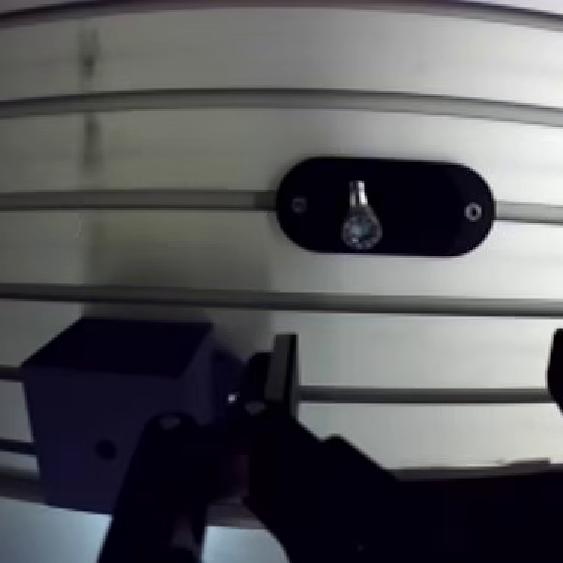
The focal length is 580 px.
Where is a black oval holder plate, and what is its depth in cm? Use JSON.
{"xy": [422, 192], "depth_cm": 26.6}
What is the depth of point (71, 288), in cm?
29.4
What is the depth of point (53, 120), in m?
0.264
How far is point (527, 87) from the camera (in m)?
0.261
